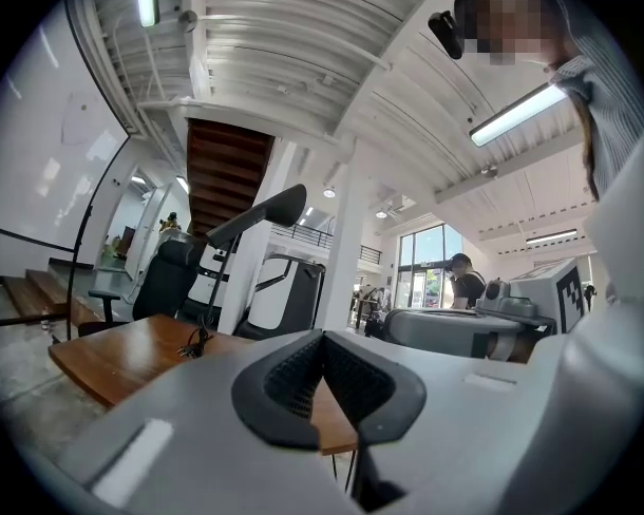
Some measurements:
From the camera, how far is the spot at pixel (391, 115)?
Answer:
I'd say 1.34 metres.
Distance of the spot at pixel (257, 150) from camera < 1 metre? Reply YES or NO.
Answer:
NO.
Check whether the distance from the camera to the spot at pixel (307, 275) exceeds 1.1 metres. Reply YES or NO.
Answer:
YES.
